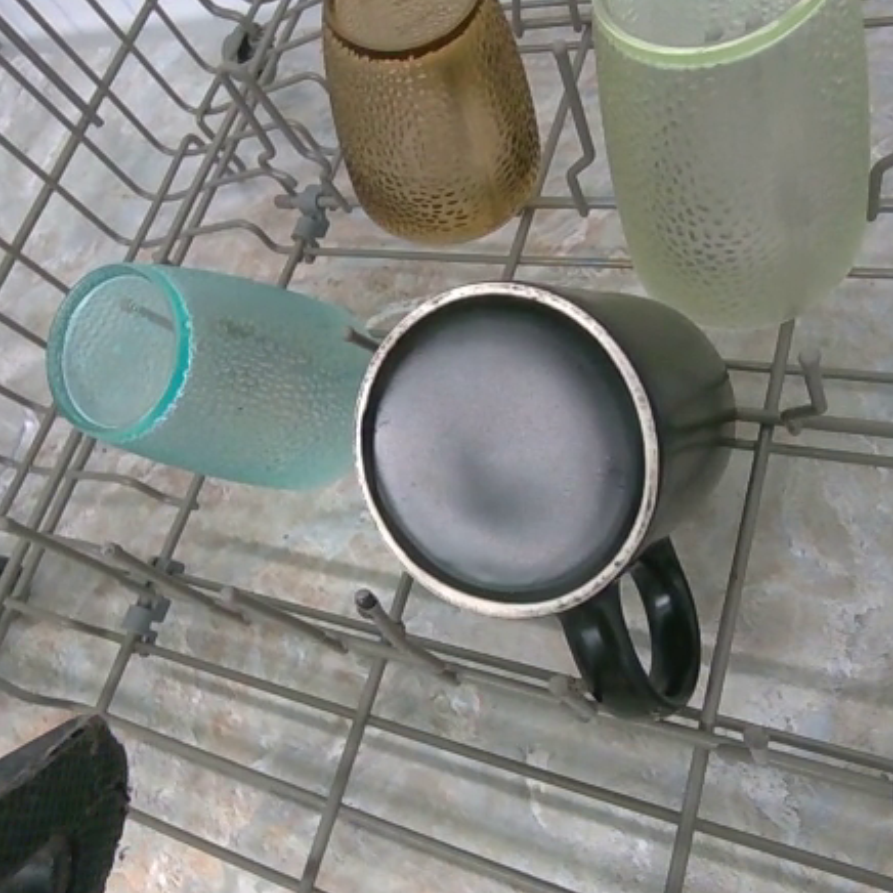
gripper lateral delta to the pale green cup at column 730, row 130: 54 mm right
sideways offset of the dark mug from fingertips: 5 mm right
distance, fingertips to the light blue cup at column 218, row 373: 176 mm
three-part fingertip move to the amber cup at column 429, row 97: 23 mm left; 67 mm up; 196 mm forward
forward distance from the fingertips along the tool axis to the dark mug: 98 mm
TCP approach offset of the pale green cup at column 730, row 130: 139 mm
